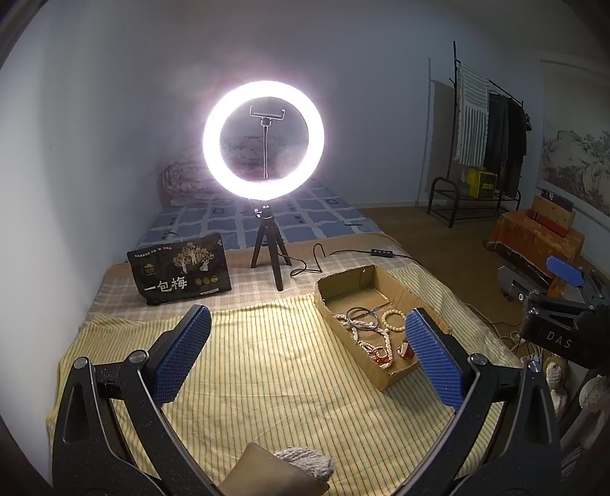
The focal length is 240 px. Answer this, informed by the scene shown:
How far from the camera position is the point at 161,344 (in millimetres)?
74

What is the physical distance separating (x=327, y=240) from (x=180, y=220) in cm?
70.3

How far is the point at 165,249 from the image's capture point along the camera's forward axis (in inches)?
18.10

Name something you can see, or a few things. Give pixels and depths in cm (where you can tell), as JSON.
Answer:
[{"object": "shallow cardboard box", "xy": [385, 282], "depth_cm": 52.3}, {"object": "dark printed bag", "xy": [179, 269], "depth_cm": 48.8}, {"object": "small tripod", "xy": [274, 250], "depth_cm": 56.8}, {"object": "cream bead bracelet", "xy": [393, 319]}]

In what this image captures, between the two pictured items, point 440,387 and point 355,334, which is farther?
point 355,334

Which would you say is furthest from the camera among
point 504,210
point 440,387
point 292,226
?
point 504,210

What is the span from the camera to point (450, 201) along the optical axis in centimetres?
227.3

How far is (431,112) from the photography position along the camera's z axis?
1.824m

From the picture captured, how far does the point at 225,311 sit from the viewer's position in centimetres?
48.1

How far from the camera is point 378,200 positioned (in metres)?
2.127

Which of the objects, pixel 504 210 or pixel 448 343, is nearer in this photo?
pixel 448 343

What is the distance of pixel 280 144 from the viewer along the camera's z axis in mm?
469

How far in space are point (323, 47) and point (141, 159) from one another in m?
1.543

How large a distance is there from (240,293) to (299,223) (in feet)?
1.607

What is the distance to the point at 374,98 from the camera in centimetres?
166.6

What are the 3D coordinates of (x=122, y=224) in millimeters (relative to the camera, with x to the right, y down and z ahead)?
(-685, -60, 683)

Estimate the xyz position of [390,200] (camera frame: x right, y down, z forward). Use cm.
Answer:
(83.2, -39.5, 216.4)

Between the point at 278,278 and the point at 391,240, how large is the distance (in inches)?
18.30
